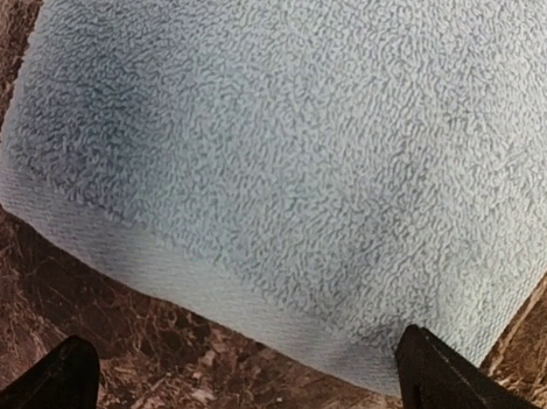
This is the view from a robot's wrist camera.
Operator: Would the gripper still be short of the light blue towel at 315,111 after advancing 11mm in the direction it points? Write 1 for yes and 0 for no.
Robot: 1
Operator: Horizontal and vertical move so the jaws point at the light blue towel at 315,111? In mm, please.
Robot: right 15, up 57
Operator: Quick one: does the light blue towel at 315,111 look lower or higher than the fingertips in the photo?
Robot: higher
